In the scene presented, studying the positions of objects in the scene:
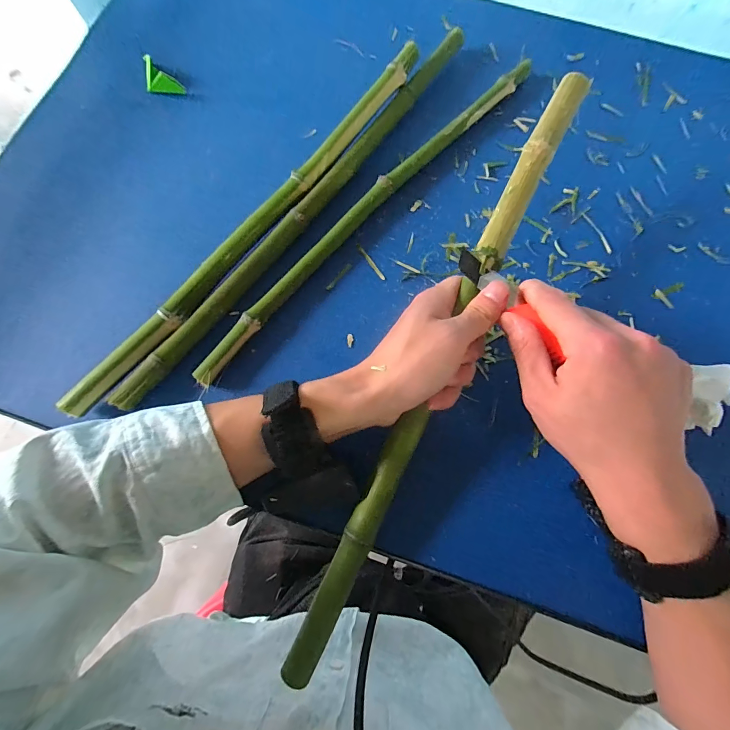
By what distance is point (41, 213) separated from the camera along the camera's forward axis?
0.35 meters

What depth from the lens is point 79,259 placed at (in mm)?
351

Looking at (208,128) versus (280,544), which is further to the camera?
(280,544)

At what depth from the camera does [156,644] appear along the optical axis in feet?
1.03

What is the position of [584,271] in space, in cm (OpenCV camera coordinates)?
(21.3, -9.1, 34.9)

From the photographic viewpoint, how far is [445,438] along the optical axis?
321 millimetres

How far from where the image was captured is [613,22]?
1008mm

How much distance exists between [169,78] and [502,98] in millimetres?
356

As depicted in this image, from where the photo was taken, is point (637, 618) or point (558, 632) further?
point (558, 632)

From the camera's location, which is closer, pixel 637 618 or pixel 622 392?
pixel 622 392

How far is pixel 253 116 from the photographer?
39.7 centimetres

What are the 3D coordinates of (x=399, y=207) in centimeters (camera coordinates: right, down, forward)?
(3.5, -15.9, 36.4)

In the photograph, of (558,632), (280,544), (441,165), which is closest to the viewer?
(441,165)

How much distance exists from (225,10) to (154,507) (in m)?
0.54

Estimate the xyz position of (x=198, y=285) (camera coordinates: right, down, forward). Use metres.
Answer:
(-0.147, -0.070, 0.317)

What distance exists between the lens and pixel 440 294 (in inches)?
10.60

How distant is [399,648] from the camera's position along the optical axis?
0.40m

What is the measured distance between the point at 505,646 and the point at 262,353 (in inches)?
20.70

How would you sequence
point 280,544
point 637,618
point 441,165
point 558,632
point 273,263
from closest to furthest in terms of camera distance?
point 637,618, point 273,263, point 441,165, point 280,544, point 558,632

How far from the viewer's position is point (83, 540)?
0.696ft

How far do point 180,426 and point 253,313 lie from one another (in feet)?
0.39

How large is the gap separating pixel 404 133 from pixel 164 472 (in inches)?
15.71

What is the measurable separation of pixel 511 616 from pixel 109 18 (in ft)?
2.92
